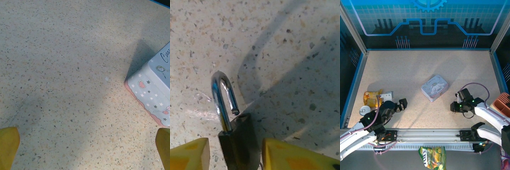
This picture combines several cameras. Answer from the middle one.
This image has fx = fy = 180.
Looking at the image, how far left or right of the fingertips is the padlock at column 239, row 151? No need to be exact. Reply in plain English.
Best guess: 2 mm right.
